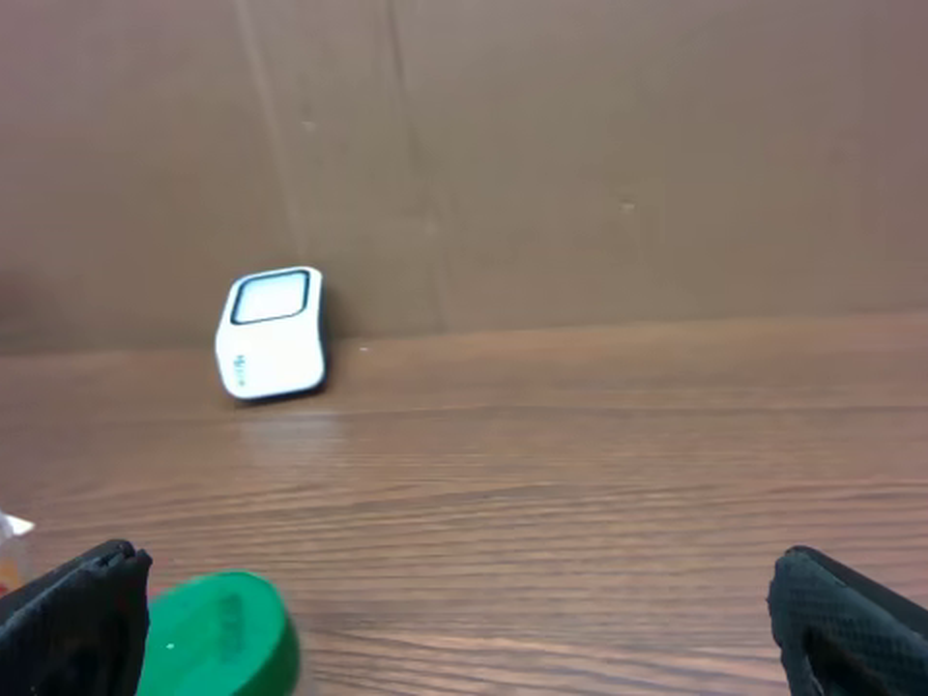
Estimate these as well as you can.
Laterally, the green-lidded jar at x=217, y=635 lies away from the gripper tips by 3.6 in left.
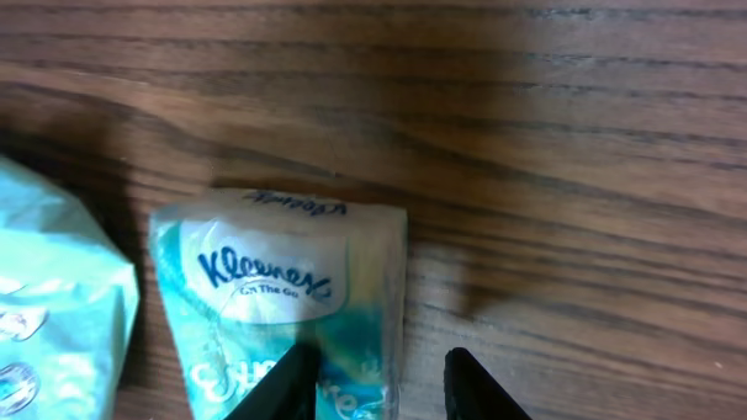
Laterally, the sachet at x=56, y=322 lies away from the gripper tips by 3.6 in left.
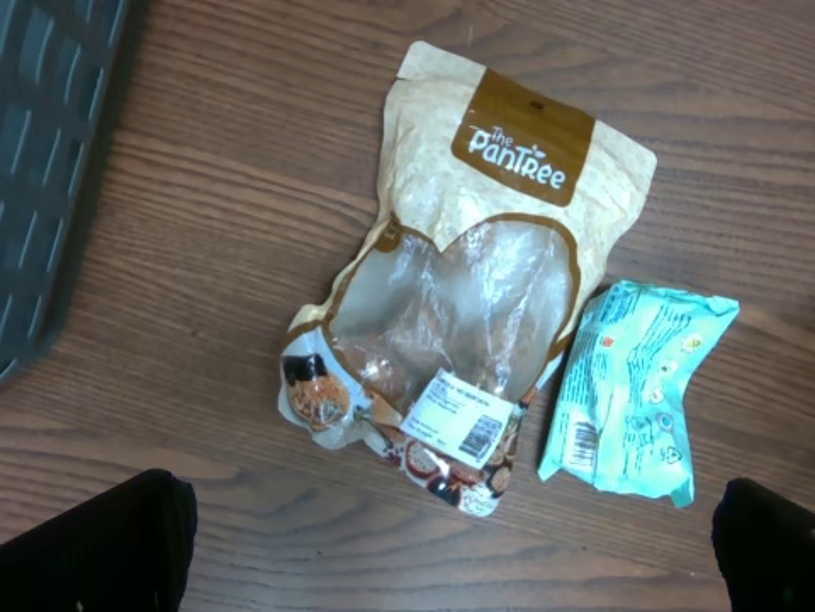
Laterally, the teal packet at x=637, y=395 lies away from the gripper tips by 3.9 in right.
